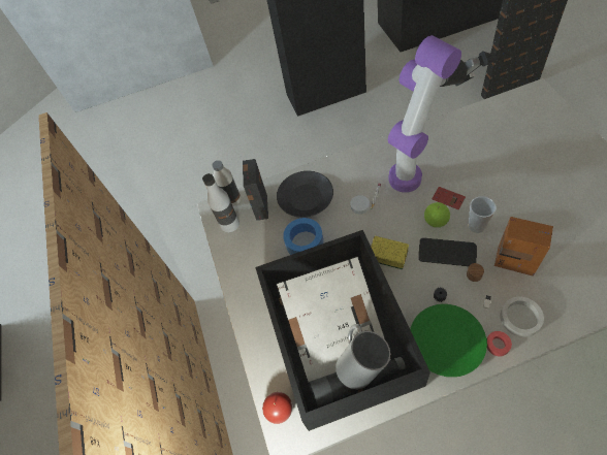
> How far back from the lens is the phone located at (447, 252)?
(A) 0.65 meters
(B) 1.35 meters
(B)
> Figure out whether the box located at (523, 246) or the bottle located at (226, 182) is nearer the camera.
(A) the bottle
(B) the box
(B)
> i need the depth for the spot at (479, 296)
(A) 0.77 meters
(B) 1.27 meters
(B)
